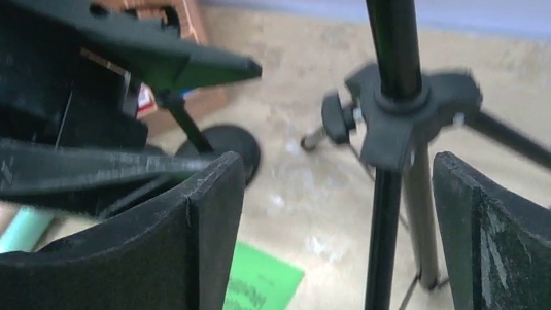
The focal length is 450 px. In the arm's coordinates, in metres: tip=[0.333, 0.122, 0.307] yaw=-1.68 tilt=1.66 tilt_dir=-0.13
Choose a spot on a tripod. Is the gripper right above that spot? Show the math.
Tripod: pixel (409, 103)
Where the gripper would land: (382, 285)
Gap right in the picture: about 0.026 m
Gap up in the picture: about 0.053 m
Picture right, in the arm's axes = (cos(yaw), sin(yaw)) = (cos(-1.68), sin(-1.68)) = (-0.109, -0.994)
Picture up, in the arm's axes = (-sin(yaw), cos(yaw)) = (0.994, -0.109)
Move = gap right * picture right + gap up * picture up = 0.026 * (-0.109, -0.994) + 0.053 * (0.994, -0.109) = (0.050, -0.032) m
New position = tip + move = (0.333, 0.122) + (0.050, -0.032) = (0.383, 0.090) m
Distance to move = sqrt(0.050^2 + (-0.032)^2) = 0.059 m
Lined up (within 0.02 m)? 0.059 >= 0.02, so no
